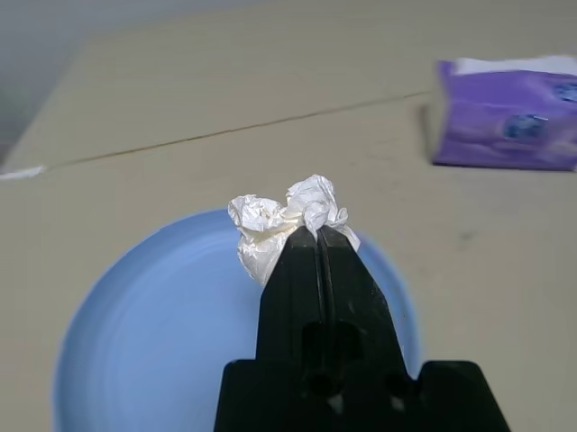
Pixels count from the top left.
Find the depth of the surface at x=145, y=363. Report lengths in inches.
7.7

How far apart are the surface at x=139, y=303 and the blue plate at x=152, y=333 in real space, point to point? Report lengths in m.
0.023

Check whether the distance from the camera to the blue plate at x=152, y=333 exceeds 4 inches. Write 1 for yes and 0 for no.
1

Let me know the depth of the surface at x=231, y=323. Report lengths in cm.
21.6

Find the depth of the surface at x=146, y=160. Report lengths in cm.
37.6

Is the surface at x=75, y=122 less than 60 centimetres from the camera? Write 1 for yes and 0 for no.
1

